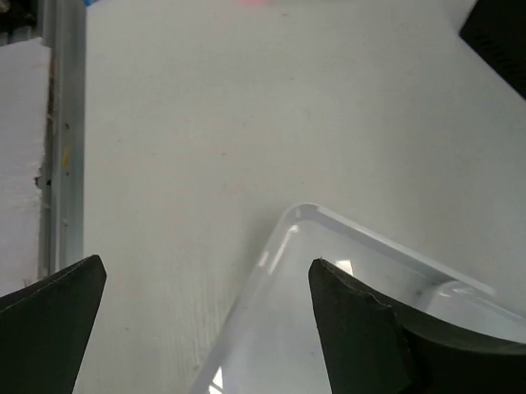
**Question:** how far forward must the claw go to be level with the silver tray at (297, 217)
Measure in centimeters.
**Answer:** 9.7

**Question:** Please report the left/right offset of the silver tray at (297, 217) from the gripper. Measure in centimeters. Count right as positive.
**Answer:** 6.1

